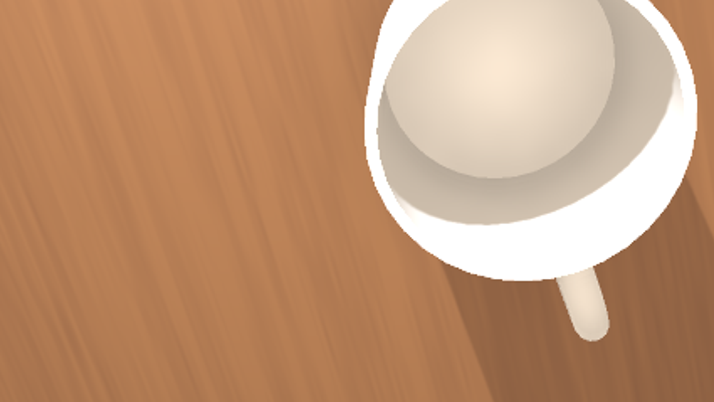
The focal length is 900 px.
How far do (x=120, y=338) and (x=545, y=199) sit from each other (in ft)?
0.541

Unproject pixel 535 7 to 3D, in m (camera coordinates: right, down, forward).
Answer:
(0.056, -0.061, 0.281)

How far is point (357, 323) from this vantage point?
325 mm

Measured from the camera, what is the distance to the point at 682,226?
0.306 m

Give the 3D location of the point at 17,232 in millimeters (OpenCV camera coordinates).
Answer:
(-120, 11, 320)

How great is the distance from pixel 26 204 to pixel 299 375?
115 millimetres

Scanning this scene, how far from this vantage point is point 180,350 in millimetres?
332

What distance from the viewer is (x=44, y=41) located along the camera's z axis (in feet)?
0.973

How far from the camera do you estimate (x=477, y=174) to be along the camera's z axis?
0.983ft

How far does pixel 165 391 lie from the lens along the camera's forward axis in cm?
33.9

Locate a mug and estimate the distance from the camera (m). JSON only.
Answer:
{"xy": [528, 116], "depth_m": 0.292}

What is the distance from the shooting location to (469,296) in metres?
0.319

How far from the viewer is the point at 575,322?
0.247m
